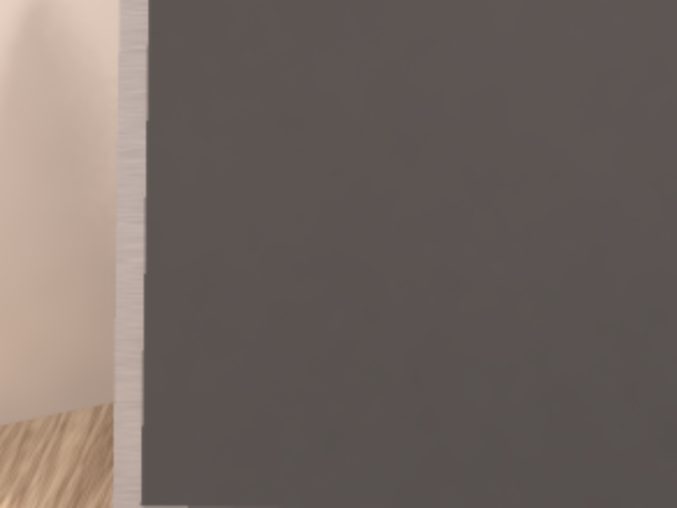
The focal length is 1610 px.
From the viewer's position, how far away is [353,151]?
0.51m

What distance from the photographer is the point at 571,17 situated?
500mm

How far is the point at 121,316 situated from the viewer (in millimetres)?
510

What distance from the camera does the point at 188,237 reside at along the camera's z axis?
1.664 ft

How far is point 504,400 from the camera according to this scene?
0.51m
